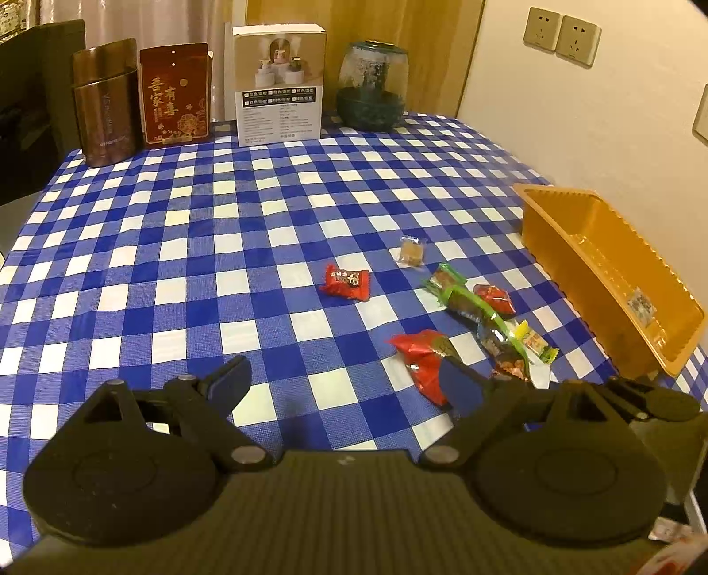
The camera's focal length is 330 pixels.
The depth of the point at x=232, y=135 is 0.502 m.
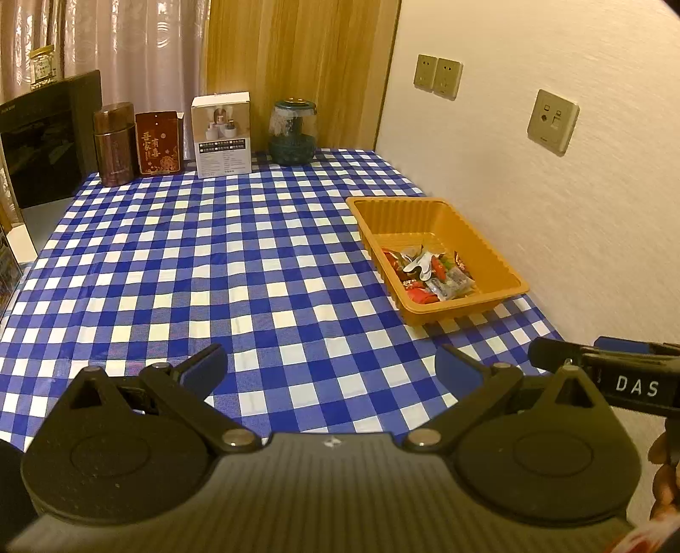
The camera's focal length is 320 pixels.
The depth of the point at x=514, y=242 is 0.513 m.
